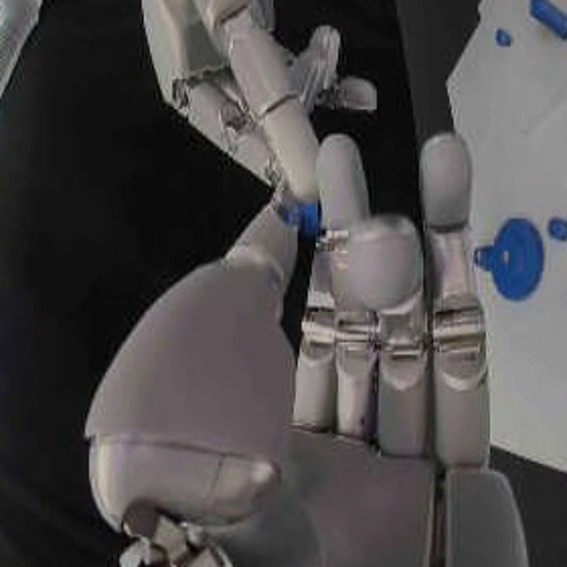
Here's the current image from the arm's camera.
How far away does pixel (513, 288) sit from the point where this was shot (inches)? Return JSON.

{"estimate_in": 7.1}

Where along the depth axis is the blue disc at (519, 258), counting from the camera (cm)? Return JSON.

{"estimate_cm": 17.3}

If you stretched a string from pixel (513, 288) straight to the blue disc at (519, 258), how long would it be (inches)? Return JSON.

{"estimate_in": 0.9}

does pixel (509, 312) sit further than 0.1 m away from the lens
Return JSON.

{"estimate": true}

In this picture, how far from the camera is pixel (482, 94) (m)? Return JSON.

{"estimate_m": 0.227}

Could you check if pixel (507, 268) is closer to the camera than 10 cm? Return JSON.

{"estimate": false}

